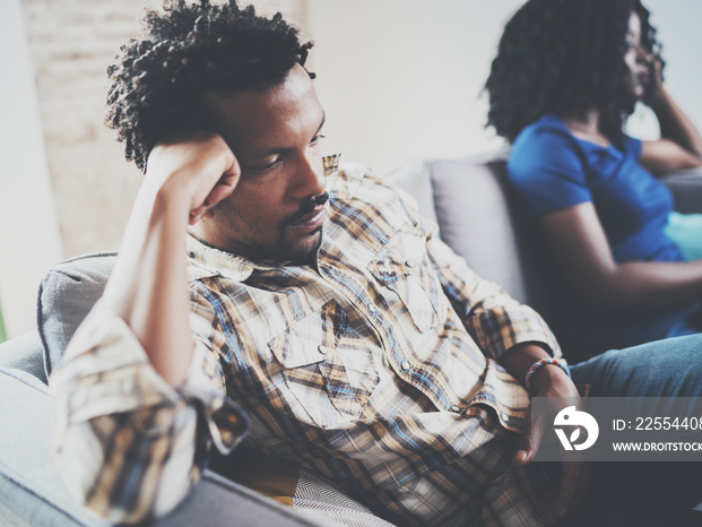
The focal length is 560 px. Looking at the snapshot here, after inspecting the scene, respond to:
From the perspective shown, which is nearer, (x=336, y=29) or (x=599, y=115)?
(x=599, y=115)

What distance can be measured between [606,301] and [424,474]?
2.33 feet

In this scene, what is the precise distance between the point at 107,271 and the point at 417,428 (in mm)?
537

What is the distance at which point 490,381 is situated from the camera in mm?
956

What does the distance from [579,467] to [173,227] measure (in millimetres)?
714

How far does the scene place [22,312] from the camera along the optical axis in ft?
5.55

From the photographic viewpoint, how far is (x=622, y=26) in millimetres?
1453

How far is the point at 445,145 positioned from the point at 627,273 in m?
1.59

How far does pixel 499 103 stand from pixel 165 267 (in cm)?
130

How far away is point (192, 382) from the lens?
0.60 meters

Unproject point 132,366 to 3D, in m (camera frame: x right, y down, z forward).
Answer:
(-0.21, 0.10, 0.54)

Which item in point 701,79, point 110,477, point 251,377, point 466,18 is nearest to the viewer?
point 110,477

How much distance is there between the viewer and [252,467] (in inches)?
32.7

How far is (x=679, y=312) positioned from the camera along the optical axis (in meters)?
1.38

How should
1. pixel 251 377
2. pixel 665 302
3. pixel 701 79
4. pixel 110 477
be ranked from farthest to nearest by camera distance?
pixel 701 79 > pixel 665 302 > pixel 251 377 > pixel 110 477

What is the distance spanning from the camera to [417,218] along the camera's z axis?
1103mm

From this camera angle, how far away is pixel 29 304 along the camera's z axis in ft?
5.65

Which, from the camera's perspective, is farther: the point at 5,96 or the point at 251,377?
the point at 5,96

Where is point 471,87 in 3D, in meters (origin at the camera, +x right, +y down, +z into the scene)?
(0.57, -0.83, 2.63)

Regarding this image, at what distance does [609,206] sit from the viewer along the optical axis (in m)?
1.41

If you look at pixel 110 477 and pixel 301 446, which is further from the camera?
pixel 301 446

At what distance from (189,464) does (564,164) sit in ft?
3.69

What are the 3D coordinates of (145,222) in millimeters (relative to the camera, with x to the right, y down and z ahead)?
(-242, -49, 656)
